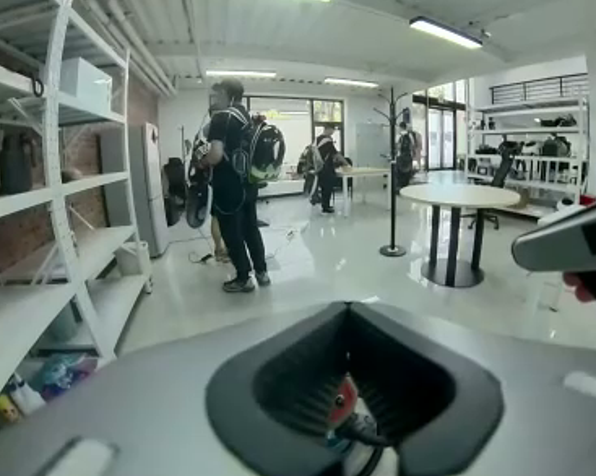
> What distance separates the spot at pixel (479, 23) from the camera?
Close to 1.87 m.
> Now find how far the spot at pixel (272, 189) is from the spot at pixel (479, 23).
Around 5.32 m, point to point.
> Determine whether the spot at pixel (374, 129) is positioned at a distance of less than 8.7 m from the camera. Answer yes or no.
yes
